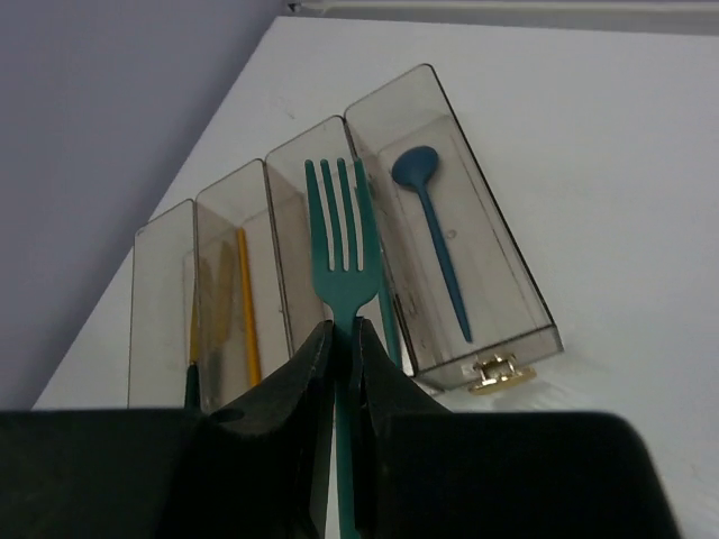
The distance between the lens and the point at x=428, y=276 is 0.335 metres.
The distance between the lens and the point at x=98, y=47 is 0.460 metres.
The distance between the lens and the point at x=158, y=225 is 0.415 metres.
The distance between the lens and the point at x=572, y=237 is 0.300 metres.
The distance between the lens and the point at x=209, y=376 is 0.382 metres.
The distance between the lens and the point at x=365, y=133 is 0.383 metres.
